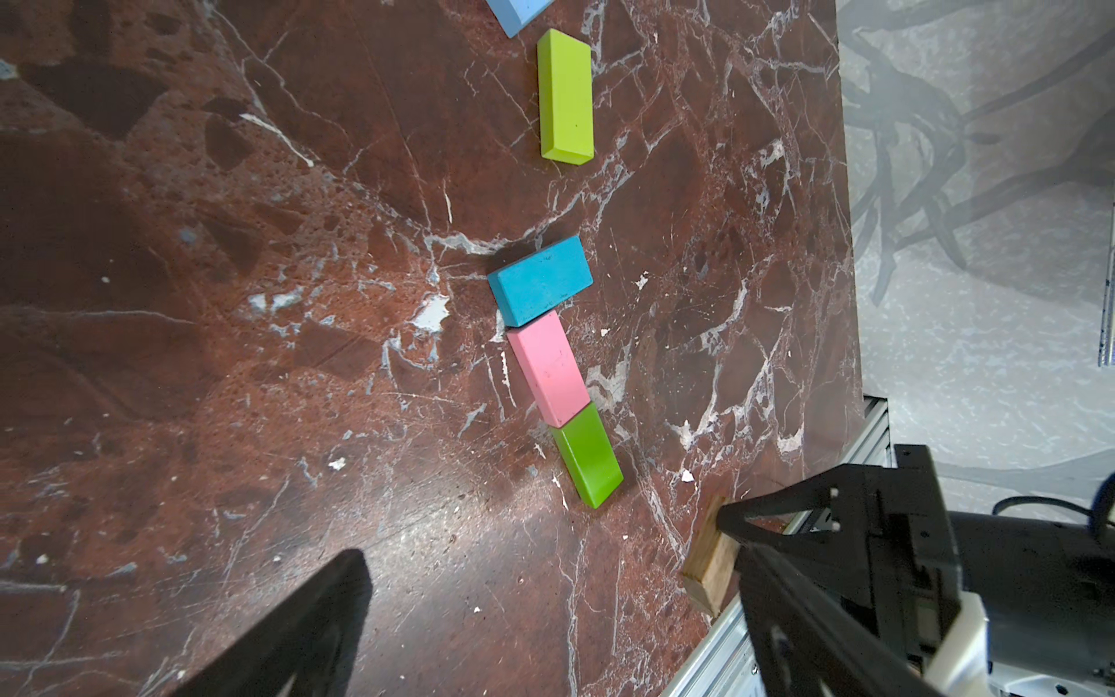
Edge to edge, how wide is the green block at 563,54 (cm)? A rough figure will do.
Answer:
Close to 3 cm.
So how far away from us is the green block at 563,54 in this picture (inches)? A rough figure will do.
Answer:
It's 9 in away.
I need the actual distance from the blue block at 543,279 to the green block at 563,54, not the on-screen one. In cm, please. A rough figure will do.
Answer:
Somewhere around 12 cm.
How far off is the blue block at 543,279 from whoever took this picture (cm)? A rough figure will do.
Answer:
22 cm, roughly.
